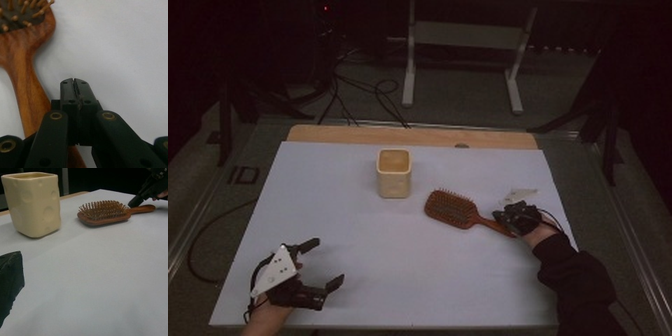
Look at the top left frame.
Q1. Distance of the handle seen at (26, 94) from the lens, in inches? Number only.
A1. 3.1

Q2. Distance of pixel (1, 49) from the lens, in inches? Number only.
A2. 3.4

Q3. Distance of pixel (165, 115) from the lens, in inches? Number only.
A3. 5.3

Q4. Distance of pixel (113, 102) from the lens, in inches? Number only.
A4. 5.0

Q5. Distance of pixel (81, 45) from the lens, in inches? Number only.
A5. 5.4

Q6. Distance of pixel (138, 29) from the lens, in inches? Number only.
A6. 6.5

